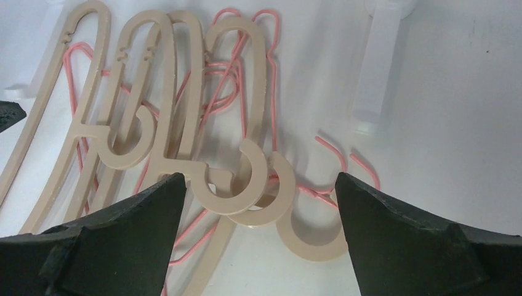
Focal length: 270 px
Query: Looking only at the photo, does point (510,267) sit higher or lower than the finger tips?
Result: lower
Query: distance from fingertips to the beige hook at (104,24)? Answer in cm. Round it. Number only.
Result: 39
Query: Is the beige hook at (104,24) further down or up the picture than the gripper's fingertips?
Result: up
